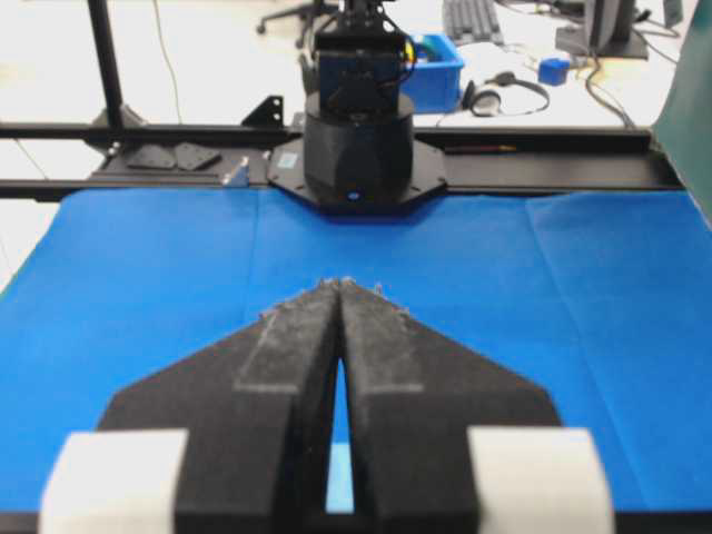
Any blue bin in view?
Yes.
